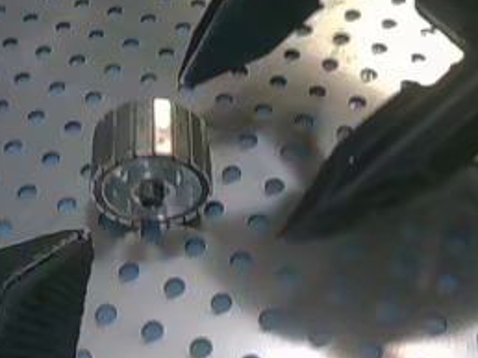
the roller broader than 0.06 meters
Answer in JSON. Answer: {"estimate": false}
